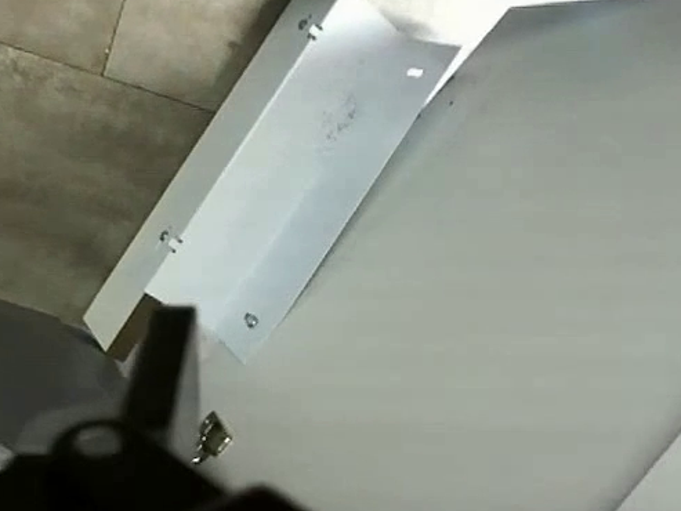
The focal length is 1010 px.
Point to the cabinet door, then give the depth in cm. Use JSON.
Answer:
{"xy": [434, 357], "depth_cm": 57.8}

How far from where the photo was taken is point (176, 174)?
0.921m

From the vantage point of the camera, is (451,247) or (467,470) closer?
(467,470)

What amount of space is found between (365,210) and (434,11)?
27.8cm

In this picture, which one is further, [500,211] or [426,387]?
[500,211]

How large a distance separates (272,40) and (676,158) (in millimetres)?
435

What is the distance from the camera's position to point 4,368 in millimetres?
625

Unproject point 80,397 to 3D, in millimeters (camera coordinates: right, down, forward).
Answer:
(-165, 90, 632)

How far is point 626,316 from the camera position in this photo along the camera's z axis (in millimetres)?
479

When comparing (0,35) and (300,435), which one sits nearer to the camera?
(300,435)

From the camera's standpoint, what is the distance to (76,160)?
0.897 meters

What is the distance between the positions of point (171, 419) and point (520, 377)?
15.68 inches

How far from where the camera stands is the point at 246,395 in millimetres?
724

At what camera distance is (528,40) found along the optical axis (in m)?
0.781

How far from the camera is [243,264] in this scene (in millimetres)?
820

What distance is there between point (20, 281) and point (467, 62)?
1.444 feet

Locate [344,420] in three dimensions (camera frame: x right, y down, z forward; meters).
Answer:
(0.002, 0.098, 0.602)

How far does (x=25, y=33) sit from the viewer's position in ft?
2.814
